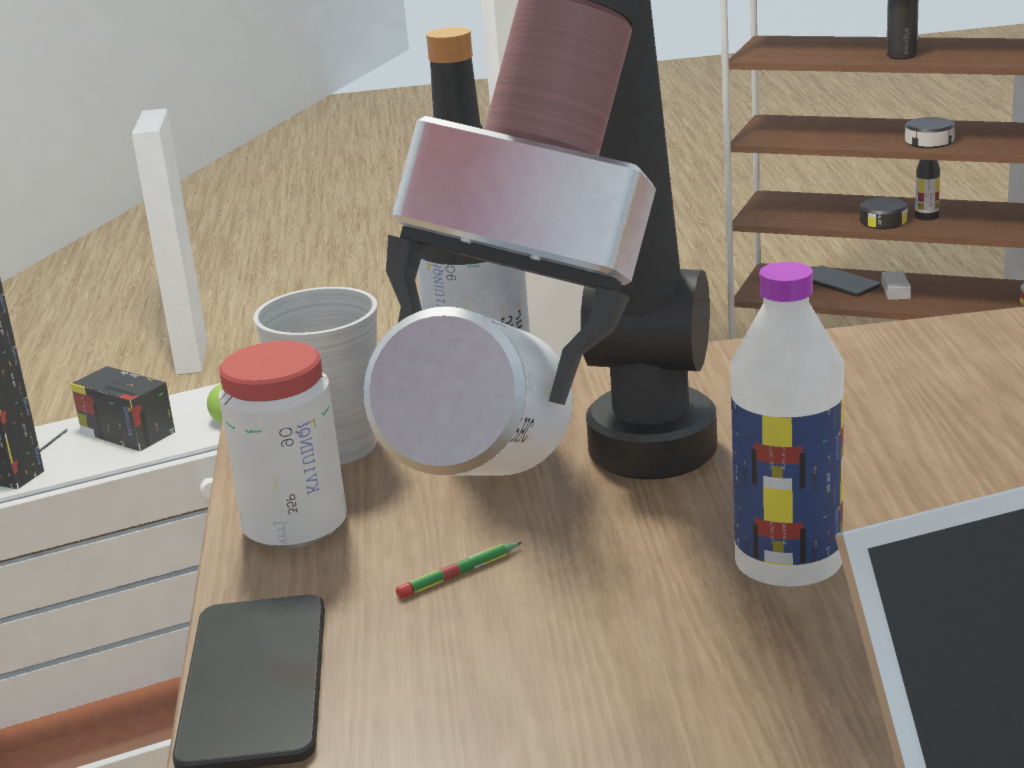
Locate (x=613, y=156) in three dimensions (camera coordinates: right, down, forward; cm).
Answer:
(6.3, -14.0, 99.6)

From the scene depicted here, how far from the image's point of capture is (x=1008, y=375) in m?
1.221

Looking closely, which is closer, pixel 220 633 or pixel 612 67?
pixel 612 67

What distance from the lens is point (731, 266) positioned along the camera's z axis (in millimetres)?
3059

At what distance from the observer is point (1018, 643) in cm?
68.1

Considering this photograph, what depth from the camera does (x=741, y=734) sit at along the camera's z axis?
855 millimetres

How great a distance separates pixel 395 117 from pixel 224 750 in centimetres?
439.0

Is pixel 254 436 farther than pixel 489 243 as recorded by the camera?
Yes

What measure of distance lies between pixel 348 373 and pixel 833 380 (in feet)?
1.202

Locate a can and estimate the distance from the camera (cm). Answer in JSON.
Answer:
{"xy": [464, 395], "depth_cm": 70.1}

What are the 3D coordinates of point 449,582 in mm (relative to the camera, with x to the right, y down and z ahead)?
(-39, 125, 1016)

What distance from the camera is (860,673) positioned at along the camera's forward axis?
895 millimetres

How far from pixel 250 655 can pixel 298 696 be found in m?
0.055

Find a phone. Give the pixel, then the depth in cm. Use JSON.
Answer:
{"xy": [253, 684], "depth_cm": 91.8}

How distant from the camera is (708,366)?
1279mm

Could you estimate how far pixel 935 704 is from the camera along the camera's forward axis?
0.668m

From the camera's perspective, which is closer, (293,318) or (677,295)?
(677,295)

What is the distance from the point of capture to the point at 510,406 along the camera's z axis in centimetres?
69.6

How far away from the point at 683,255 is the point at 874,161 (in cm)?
82.9
